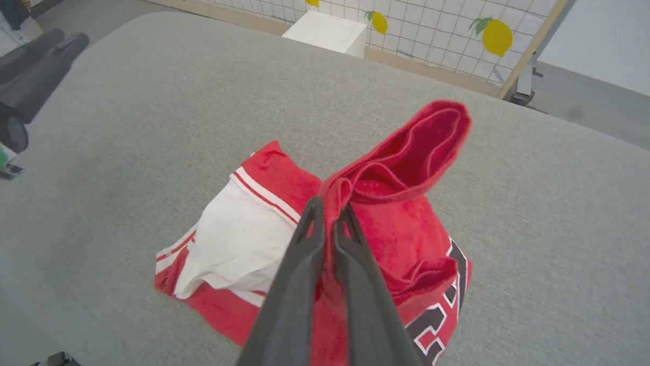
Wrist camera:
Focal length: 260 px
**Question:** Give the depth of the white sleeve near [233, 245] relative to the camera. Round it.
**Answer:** It's 23 cm away.

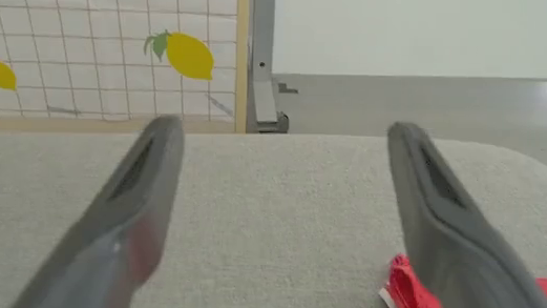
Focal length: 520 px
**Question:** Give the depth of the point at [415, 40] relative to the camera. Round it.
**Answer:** It's 109 cm away.

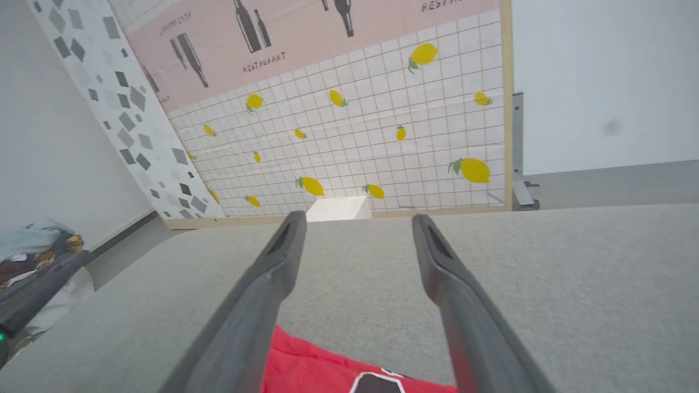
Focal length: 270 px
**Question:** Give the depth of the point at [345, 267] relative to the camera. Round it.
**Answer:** It's 35 cm away.

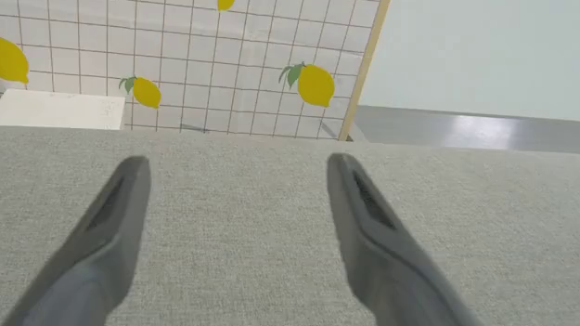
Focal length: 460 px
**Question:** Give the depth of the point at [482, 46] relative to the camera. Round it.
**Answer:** It's 120 cm away.

